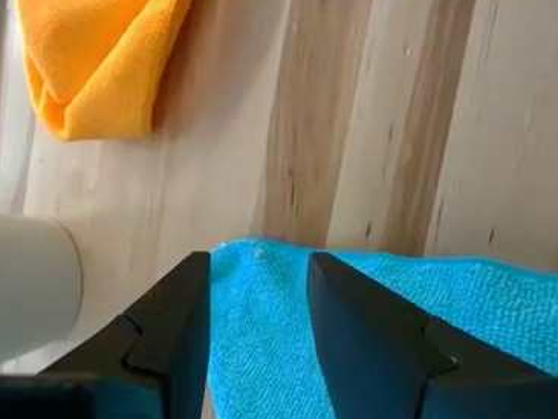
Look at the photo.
1. Give the depth of the light blue towel at (540, 321) relative to the camera. A rough figure will do.
approx. 158 millimetres
2. What is the distance between the camera and the surface at (132, 43)? A rough figure will do.
approx. 257 millimetres
3. Find the depth of the surface at (349, 165). A rough figure will do.
approx. 231 millimetres
4. What is the direct line distance between the light blue towel at (540, 321) and the surface at (422, 121)? A rough figure will do.
approx. 91 millimetres
5. Say the depth of the surface at (344, 199). A rough figure will do.
approx. 232 millimetres
